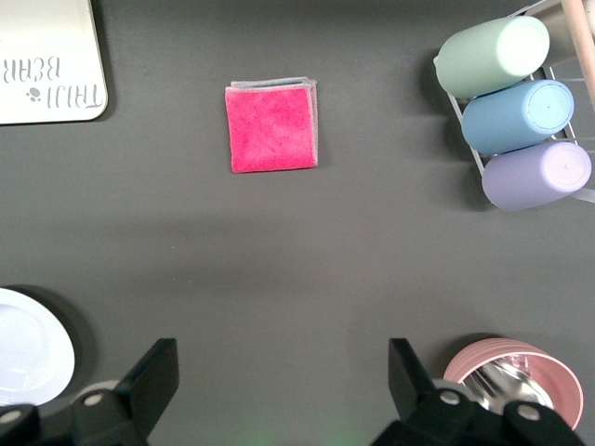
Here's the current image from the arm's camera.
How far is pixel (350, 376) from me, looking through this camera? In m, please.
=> 0.607 m.
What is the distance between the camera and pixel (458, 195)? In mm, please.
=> It's roughly 524 mm from the lens.
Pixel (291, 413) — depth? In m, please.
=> 0.629 m.
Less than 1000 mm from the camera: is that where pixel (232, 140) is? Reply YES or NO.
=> YES
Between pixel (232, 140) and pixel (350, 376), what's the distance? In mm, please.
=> Approximately 429 mm.
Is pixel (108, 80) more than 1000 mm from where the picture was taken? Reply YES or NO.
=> NO
